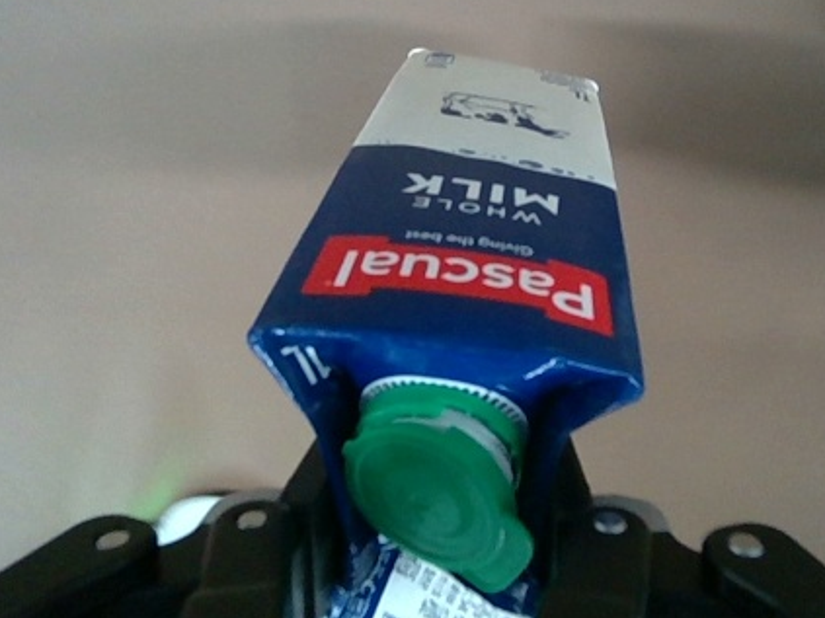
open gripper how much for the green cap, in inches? 1.1 in.
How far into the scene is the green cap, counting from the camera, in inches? 4.4 in.
